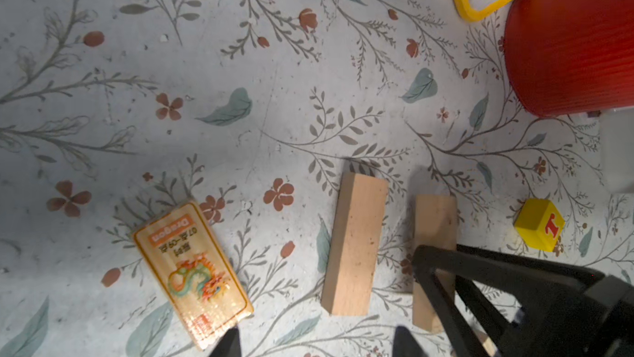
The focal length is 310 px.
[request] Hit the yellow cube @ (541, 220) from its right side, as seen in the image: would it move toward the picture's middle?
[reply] Yes
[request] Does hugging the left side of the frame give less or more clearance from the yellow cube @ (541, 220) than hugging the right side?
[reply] More
